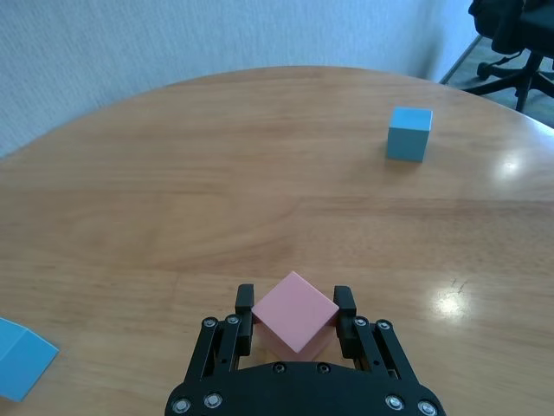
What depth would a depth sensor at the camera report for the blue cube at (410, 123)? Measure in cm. 26.0
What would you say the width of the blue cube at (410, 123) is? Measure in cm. 2.9
